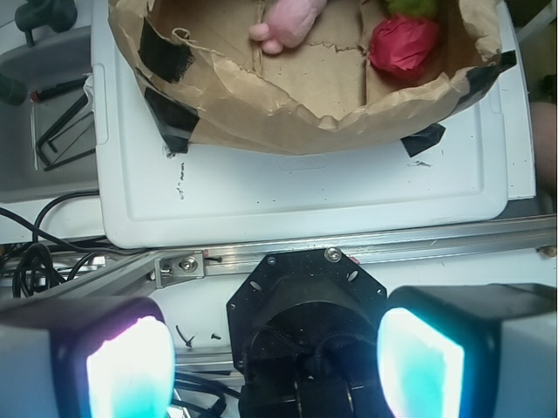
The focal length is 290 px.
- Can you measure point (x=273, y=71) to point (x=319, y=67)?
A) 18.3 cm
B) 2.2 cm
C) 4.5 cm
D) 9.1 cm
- C
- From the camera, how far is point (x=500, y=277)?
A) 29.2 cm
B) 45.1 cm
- A
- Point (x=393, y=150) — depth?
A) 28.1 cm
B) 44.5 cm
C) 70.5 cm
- A
